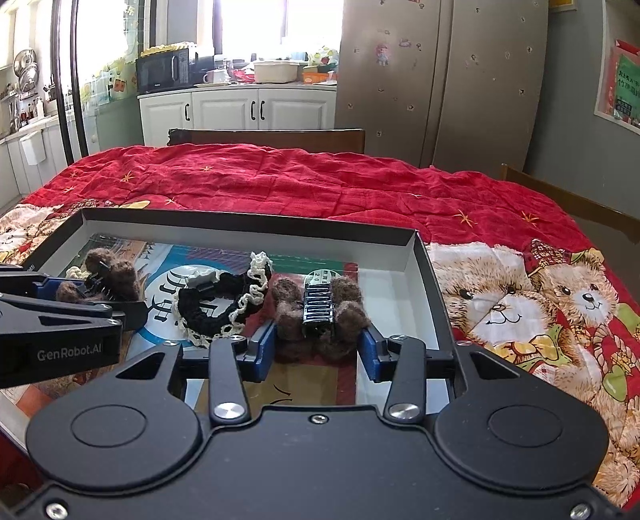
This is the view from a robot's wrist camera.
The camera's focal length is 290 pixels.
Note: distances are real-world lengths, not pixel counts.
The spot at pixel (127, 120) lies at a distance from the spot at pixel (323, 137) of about one hundred ninety centimetres.
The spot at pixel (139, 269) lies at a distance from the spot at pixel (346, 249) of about seventeen centimetres.
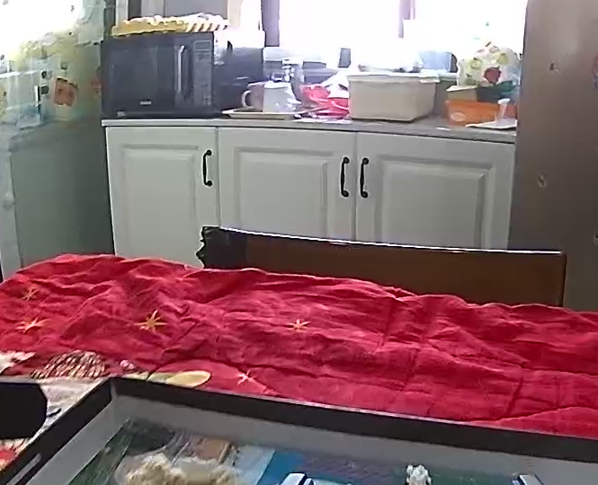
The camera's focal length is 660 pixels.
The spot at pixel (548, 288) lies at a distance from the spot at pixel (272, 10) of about one hundred ninety-three centimetres.
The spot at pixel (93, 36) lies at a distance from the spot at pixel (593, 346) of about two hundred nineteen centimetres.
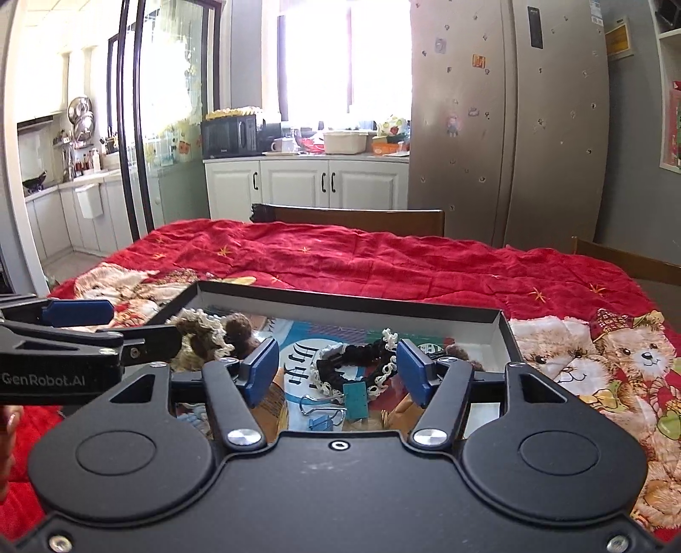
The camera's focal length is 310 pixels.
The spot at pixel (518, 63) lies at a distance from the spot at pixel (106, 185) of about two hundred ninety-one centimetres.
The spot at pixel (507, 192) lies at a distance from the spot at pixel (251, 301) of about one hundred twenty-one centimetres.
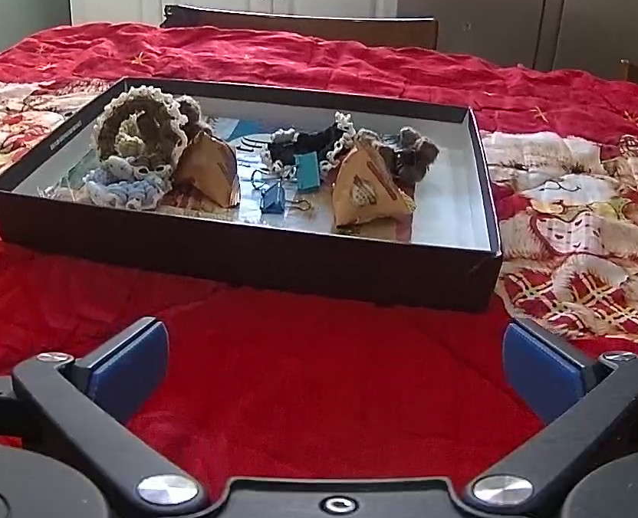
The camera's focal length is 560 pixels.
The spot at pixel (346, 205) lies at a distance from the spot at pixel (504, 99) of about thirty-two centimetres.
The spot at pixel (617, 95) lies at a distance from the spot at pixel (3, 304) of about sixty-seven centimetres.
